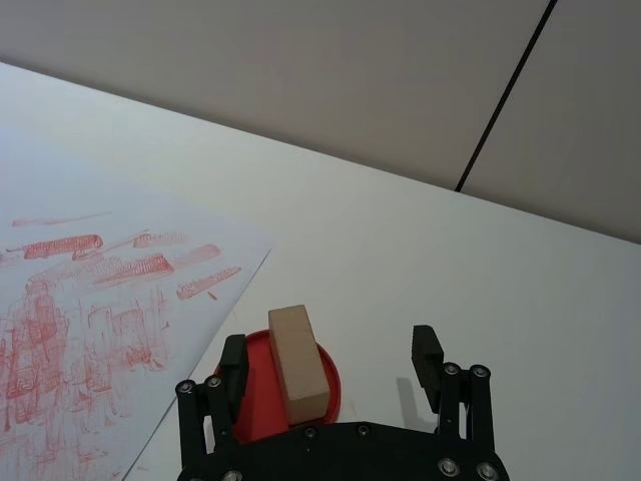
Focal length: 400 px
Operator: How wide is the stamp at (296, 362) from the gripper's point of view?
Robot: 1.9 centimetres.
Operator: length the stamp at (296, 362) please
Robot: 5.2 centimetres.
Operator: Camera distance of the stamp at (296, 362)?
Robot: 17.0 centimetres.
